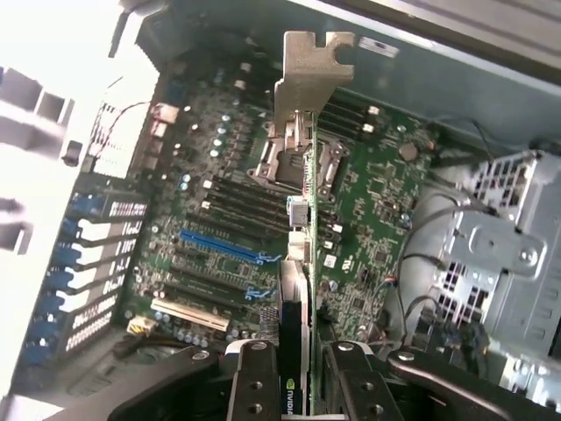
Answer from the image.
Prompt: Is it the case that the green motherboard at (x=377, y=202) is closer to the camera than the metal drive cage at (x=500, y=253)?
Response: No.

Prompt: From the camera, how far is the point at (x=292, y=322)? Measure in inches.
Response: ~4.9 in.

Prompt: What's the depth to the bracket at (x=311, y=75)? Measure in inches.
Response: ~4.5 in.

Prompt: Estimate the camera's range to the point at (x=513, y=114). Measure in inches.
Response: ~12.2 in.

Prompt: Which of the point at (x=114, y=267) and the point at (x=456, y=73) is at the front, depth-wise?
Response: The point at (x=456, y=73).

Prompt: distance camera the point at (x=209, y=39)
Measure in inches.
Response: ~14.1 in.

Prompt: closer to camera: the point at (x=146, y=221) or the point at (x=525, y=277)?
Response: The point at (x=525, y=277).

